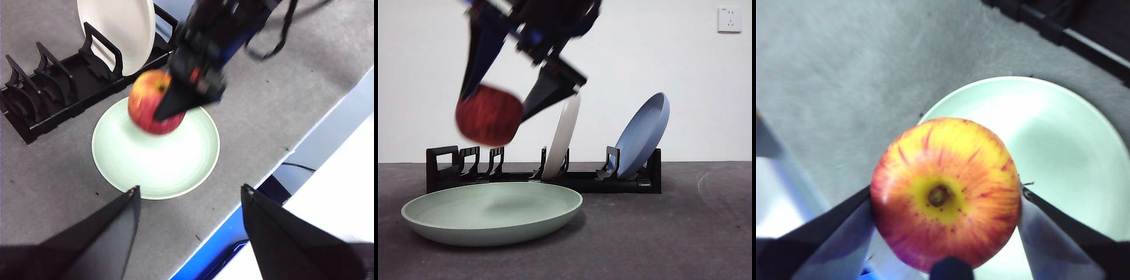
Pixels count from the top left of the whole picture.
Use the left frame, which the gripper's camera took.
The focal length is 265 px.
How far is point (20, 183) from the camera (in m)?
0.391
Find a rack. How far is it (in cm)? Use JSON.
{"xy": [59, 88], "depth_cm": 45.9}
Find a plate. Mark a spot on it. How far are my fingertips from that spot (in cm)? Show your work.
Where the fingertips would meet: pixel (191, 193), depth ~ 13.3 cm
Plate: pixel (155, 148), depth ~ 43.8 cm
Forward = object depth - fingertip depth = 43.8 - 13.3 = 30.5 cm
Right of the fingertips ~ -6.0 cm
Down from the fingertips ~ -1.2 cm
Distance = sqrt(forward**2 + right**2 + down**2) = sqrt(30.5**2 + (-6.0)**2 + (-1.2)**2) = 31.1 cm
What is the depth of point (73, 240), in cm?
8.1
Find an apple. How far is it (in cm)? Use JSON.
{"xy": [153, 105], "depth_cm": 29.5}
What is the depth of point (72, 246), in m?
0.077
